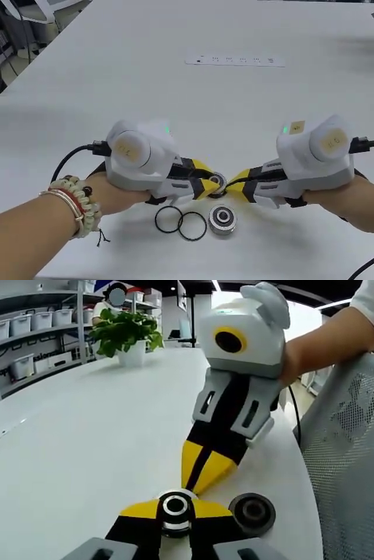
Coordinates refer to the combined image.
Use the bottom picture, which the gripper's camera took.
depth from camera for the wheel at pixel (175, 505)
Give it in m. 0.123 m
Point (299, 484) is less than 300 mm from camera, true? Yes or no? Yes
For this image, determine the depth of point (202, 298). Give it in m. 4.689 m
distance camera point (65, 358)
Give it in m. 1.902 m
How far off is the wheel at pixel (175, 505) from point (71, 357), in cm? 276.8 cm
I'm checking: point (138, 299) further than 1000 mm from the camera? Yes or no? Yes
